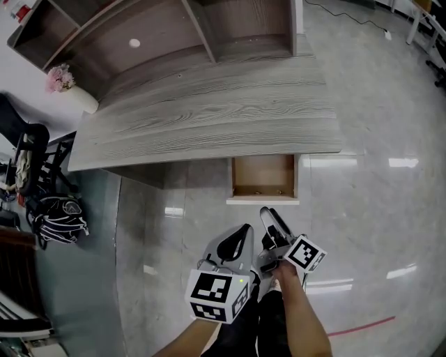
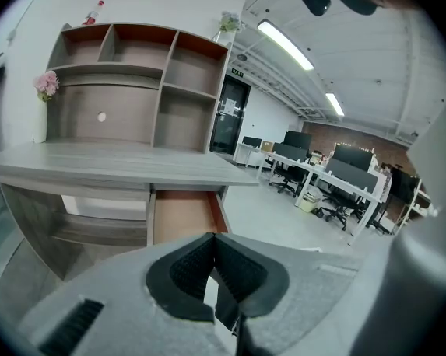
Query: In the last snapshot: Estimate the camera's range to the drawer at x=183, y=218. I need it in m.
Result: Roughly 0.32 m.
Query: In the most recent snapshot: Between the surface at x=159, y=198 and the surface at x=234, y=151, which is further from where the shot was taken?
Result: The surface at x=234, y=151.
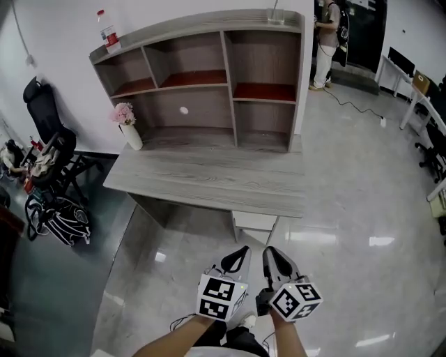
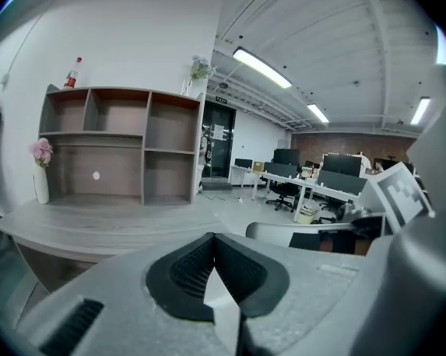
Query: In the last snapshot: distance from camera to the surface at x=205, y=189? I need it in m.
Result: Roughly 3.07 m.
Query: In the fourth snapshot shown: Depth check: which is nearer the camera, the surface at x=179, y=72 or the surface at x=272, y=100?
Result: The surface at x=179, y=72.
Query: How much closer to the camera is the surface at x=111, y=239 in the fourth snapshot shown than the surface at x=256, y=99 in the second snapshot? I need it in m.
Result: 2.87 m.
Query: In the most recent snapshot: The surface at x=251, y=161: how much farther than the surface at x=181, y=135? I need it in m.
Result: Roughly 2.30 m.
